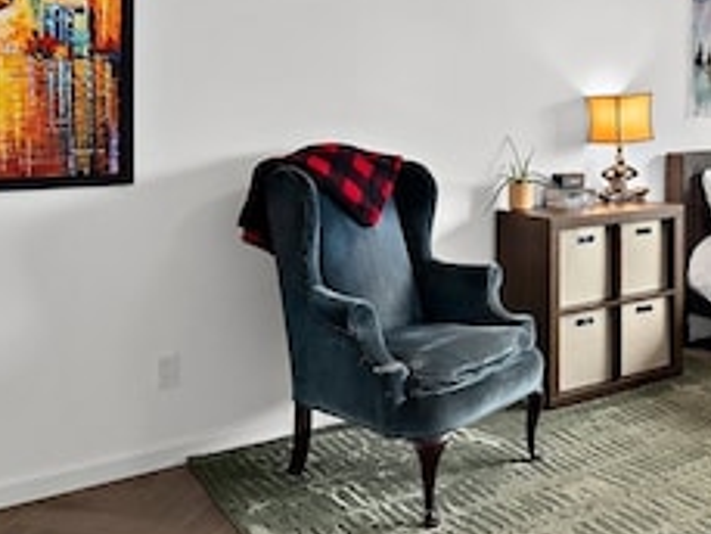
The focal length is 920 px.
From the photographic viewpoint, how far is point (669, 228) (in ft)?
13.0

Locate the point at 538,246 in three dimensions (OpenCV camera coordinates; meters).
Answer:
(0.76, -0.09, 3.72)

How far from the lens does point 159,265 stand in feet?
11.2

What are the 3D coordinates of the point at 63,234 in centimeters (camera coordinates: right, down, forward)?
(-93, -13, 324)

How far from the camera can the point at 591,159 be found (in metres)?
4.29

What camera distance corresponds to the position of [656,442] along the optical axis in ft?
11.2

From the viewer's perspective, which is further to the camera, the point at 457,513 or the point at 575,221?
the point at 575,221

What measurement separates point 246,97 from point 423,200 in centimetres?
75

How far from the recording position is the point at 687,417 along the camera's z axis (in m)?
3.65

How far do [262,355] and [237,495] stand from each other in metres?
0.56

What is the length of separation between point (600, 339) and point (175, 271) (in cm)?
175

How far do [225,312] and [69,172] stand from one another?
0.74m

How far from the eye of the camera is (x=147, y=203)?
334 centimetres

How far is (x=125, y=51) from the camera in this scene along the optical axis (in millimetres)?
3186

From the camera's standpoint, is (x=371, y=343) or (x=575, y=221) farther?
(x=575, y=221)

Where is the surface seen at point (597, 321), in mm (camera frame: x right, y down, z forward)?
(1032, 223, 3861)

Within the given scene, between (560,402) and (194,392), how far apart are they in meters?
1.43

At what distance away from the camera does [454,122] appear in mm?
3871

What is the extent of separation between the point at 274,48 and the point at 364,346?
4.03 feet

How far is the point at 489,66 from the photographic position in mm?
3914
